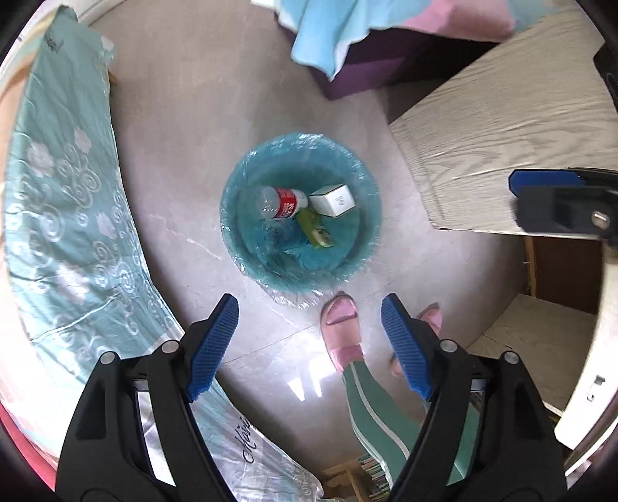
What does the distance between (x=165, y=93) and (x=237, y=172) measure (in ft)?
1.694

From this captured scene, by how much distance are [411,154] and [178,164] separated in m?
0.635

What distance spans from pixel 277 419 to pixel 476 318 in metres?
0.828

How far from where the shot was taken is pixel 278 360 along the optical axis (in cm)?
62.5

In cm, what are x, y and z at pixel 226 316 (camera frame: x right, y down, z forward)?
(-3.8, 3.2, 9.9)

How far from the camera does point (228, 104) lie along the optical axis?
1.790 ft

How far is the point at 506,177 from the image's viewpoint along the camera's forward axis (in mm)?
315

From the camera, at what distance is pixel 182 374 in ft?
0.203

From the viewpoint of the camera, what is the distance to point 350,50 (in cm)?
34.5

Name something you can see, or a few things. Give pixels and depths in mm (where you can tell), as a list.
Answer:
- teal patterned cover (66,216)
- wooden table (514,131)
- red label (284,202): 442 mm
- teal bin (232,232): 332 mm
- green box (315,232): 458 mm
- white box (333,200): 409 mm

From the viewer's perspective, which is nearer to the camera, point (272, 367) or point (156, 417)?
point (156, 417)

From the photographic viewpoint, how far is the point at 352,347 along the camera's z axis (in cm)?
57.5

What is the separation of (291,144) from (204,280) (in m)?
0.422

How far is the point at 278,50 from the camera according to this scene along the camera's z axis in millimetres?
549

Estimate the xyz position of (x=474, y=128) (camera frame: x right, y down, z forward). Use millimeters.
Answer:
(312, -220, 332)

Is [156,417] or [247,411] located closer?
[156,417]

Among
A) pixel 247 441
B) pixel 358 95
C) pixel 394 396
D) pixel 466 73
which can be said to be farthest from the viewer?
pixel 394 396

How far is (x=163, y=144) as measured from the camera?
52.5 cm
